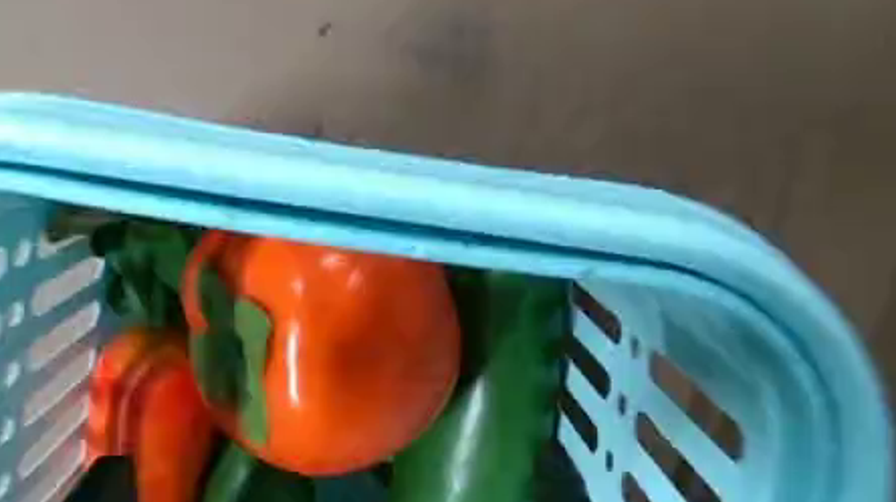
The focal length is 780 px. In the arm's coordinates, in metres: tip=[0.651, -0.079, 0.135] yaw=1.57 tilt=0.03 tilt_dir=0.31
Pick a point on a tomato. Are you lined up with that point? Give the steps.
Tomato: pixel (350, 367)
Where the gripper would land: (347, 392)
Error right in the picture ≈ 0.001 m
Error up in the picture ≈ 0.006 m
Picture right, in the arm's axes = (cos(yaw), sin(yaw)) = (cos(1.57), sin(1.57)) = (0.001, 1.000)
Picture up, in the arm's axes = (-sin(yaw), cos(yaw)) = (-1.000, 0.001)
Move = error right · picture right + error up · picture up = 0.001 · (0.001, 1.000) + 0.006 · (-1.000, 0.001) = (-0.006, 0.001) m
Target = tip + move = (0.651, -0.079) + (-0.006, 0.001) = (0.645, -0.078) m
Distance to move = √((-0.006)² + 0.001²) = 0.006 m
Lined up (within 0.02 m)? 0.006 < 0.02, so yes
